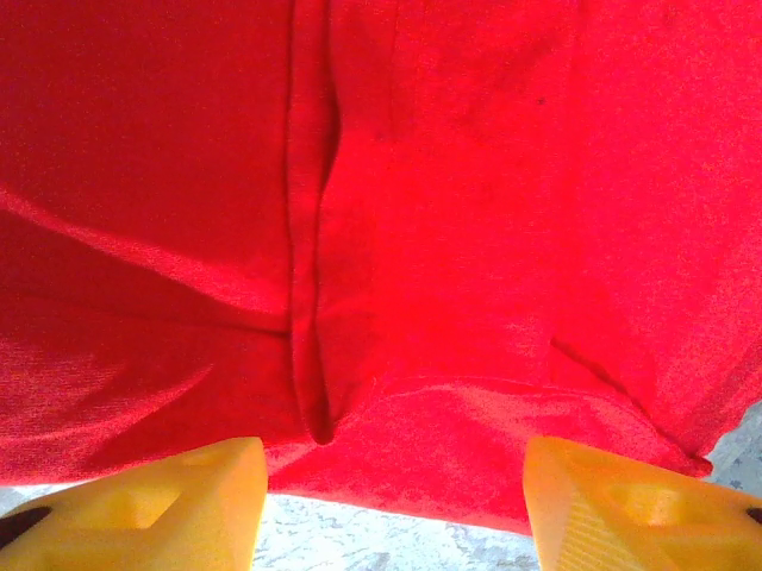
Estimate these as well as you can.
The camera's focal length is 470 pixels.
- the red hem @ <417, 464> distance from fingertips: 10 cm.
